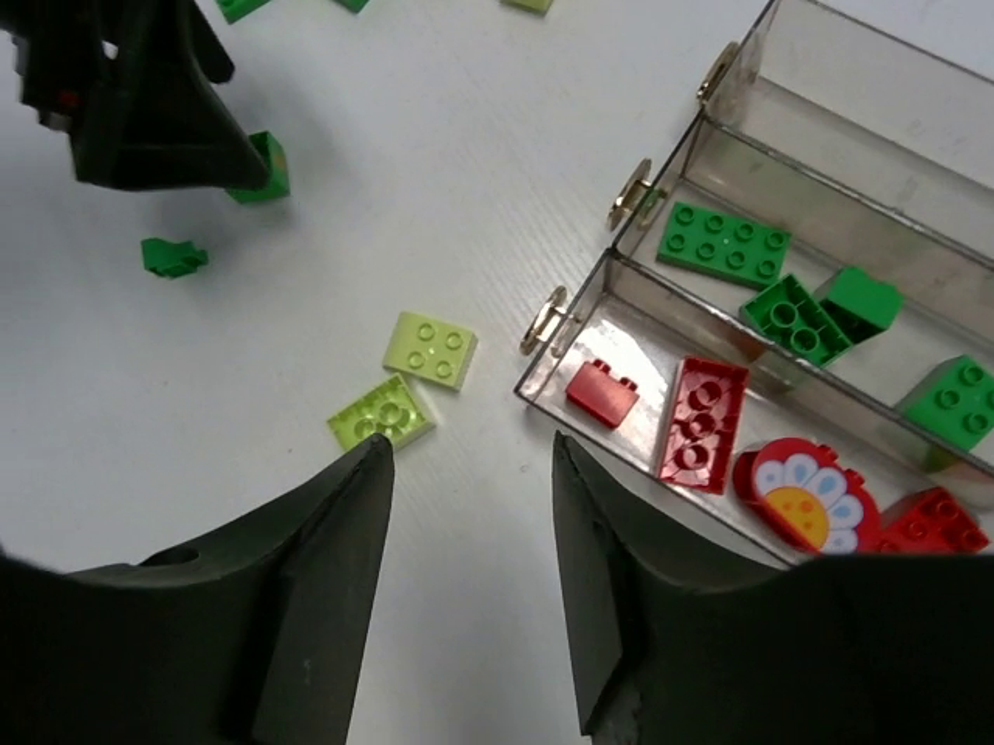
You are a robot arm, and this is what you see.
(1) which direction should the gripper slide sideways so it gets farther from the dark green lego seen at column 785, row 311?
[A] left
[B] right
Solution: [A] left
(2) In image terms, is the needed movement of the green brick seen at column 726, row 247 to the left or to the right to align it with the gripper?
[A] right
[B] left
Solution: [B] left
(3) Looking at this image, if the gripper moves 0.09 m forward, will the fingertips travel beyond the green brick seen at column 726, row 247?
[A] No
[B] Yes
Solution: [A] No
